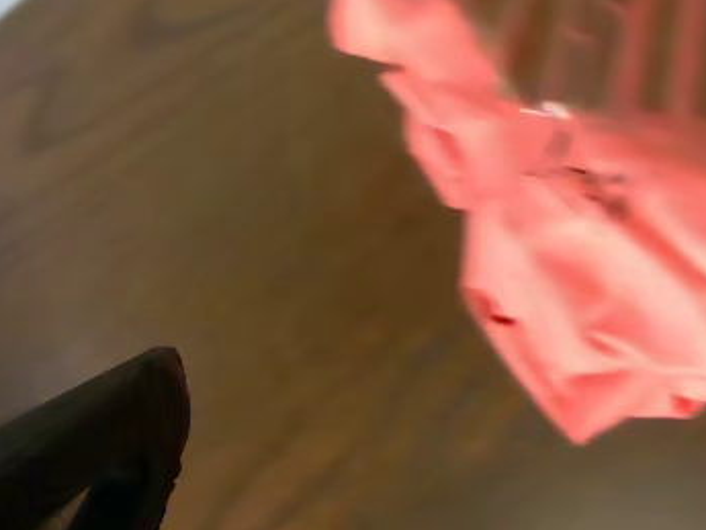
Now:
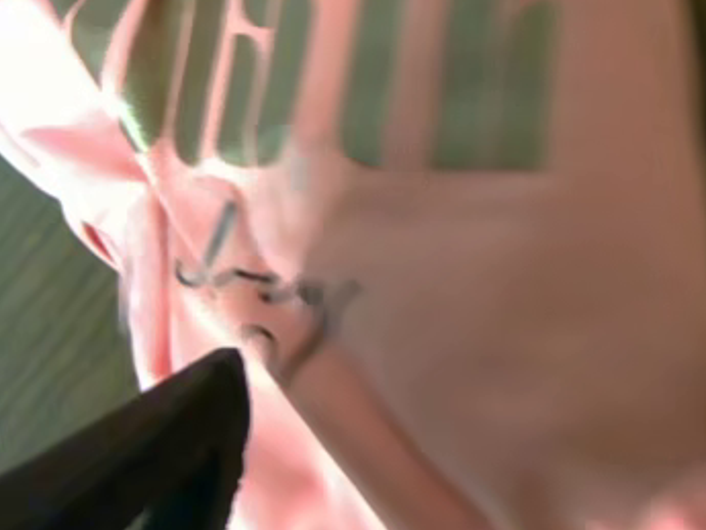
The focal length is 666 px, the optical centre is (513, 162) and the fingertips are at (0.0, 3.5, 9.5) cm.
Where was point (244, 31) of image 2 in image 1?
[575, 36]
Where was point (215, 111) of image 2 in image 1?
[556, 80]
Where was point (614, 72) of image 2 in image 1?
out of view
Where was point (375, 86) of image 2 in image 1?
[659, 72]
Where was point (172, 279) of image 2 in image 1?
[517, 172]
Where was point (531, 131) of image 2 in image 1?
out of view
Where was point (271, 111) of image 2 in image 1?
[596, 82]
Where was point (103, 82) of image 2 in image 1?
[488, 58]
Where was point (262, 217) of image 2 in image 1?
[585, 140]
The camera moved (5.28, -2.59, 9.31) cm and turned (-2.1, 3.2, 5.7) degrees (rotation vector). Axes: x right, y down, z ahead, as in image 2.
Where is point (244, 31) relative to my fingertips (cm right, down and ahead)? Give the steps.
Match in image 1: (575, 36)
Lens distortion: small
Corrected for the turn = (575, 36) rotated by (2.1, -3.2, -5.7) degrees = (524, 7)
Disparity in x = 524 - 244 = 280 px
Pixels from centre = 524 - 513 = 11 px
Depth = (focal length * move right - pixels from centre * move ahead) / disparity = (666 * 5.28 - 11 * 9.31) / 280 = (3516.48 - 102.41) / 280 = 3414.07 / 280 = 12.2 cm
Right of the camera = (x - centre x) * depth / focal length = (244 - 513) * 12.2 / 666 = -4.9 cm
Down from the camera = (y - centre y) * depth / focal length = (31 - 162) * 12.2 / 666 = -2.4 cm
From the fingertips = (right, down, depth) - fingertips = (-4.9, -2.4, 12.2) - (0.0, 3.5, 9.5) = (-4.9, -5.9, 2.7) cm
Between the fingers? no
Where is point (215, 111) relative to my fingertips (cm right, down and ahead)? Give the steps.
Match in image 1: (556, 80)
Lens distortion: small
Corrected for the turn = (556, 80) rotated by (2.1, -3.2, -5.7) degrees = (509, 53)
Disparity in x = 509 - 215 = 294 px
Pixels from centre = 509 - 513 = -4 px
Depth = (focal length * move right - pixels from centre * move ahead) / disparity = (666 * 5.28 - (-4) * 9.31) / 294 = (3516.48 - (-37.24)) / 294 = 3553.72 / 294 = 12.1 cm
Right of the camera = (x - centre x) * depth / focal length = (215 - 513) * 12.1 / 666 = -5.4 cm
Down from the camera = (y - centre y) * depth / focal length = (111 - 162) * 12.1 / 666 = -0.9 cm
From the fingertips = (right, down, depth) - fingertips = (-5.4, -0.9, 12.1) - (0.0, 3.5, 9.5) = (-5.4, -4.4, 2.6) cm
Between the fingers? no
